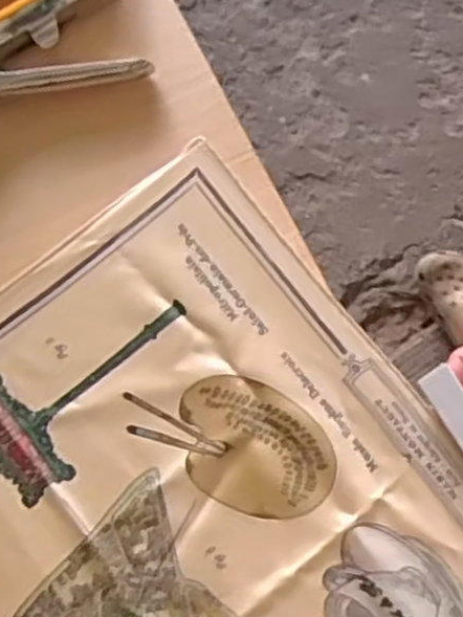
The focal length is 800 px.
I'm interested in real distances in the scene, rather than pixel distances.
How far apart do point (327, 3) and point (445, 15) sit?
0.21 metres

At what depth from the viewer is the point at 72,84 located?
1.606ft

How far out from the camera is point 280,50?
1.36 meters

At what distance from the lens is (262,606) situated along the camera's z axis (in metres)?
0.45

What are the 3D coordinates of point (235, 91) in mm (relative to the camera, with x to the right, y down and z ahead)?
(6, -365, 1330)

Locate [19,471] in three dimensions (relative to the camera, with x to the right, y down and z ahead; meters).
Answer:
(-0.118, 0.091, 0.459)

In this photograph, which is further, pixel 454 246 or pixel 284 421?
pixel 454 246

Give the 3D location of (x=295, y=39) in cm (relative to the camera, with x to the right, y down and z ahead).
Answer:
(11.2, -46.9, 136.7)

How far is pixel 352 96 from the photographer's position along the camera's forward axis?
1360 mm

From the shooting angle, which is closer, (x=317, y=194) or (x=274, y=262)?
(x=274, y=262)

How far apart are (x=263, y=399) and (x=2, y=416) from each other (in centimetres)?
14.8

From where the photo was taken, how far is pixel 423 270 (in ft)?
4.12

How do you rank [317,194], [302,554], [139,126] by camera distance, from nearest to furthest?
[302,554] < [139,126] < [317,194]

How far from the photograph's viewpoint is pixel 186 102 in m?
0.50

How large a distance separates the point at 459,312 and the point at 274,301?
83.4cm

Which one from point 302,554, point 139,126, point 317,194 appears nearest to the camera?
point 302,554

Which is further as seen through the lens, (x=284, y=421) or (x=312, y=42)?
(x=312, y=42)

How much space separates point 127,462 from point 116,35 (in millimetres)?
266

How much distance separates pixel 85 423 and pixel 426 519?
0.659ft

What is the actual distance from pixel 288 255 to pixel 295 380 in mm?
76

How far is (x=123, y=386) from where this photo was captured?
1.527 feet

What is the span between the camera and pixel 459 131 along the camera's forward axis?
1.35 meters

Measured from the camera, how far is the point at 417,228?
4.330 ft
